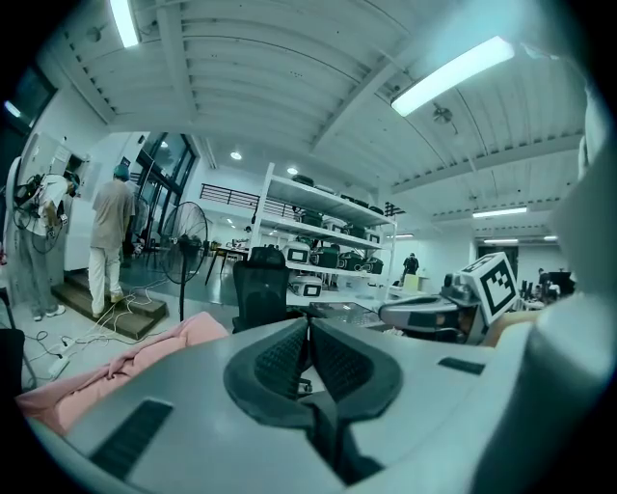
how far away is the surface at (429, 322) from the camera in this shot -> approx. 0.14m
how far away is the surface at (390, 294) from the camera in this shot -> approx. 2.42m
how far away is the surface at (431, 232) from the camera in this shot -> approx. 4.17m
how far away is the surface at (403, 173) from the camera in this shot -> approx. 2.28m
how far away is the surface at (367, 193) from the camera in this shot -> approx. 2.91m
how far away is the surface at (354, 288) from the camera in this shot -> approx. 2.17m
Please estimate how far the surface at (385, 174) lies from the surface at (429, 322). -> approx. 3.07m
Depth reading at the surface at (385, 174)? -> approx. 2.47m
